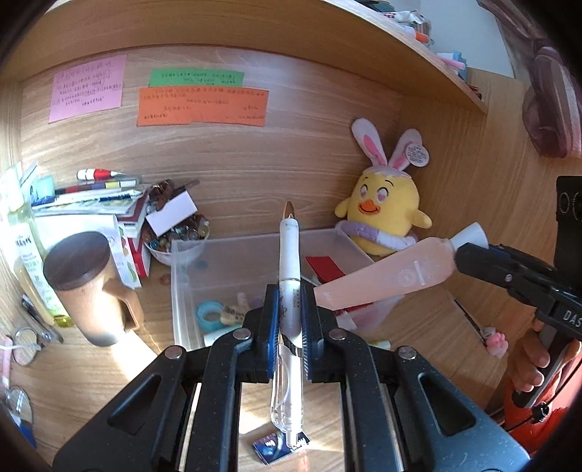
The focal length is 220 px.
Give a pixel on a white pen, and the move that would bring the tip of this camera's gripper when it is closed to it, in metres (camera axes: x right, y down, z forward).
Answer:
(289, 254), offset (-0.001, -0.024, -0.004)

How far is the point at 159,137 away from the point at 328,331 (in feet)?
1.14

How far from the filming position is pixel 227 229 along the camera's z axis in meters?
0.41

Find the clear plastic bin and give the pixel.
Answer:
(189, 291)

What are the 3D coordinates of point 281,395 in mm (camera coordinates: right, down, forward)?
(-5, 82, 94)

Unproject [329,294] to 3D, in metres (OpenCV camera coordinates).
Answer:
(0.024, 0.038, 0.140)

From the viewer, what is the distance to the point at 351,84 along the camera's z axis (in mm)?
352

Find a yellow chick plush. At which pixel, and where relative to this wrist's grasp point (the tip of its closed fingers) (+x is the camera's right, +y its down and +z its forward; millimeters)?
(382, 214), offset (164, -74, 251)

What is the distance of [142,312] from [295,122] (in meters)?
0.37

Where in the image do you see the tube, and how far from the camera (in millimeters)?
(386, 280), 141 millimeters

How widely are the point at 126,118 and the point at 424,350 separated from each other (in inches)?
21.96

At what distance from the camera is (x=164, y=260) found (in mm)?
286

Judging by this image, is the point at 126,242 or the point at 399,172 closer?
the point at 126,242

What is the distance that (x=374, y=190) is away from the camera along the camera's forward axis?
39.3 cm

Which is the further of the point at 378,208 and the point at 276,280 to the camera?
the point at 378,208

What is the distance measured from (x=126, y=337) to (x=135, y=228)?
5.47 inches

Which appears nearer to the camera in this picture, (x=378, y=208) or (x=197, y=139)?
(x=197, y=139)

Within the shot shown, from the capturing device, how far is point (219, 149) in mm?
332

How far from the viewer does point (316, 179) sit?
17.46 inches

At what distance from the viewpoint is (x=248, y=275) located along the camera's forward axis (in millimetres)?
332

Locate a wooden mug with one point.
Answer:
(87, 287)

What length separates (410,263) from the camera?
0.13 meters

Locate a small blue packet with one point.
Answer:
(280, 447)
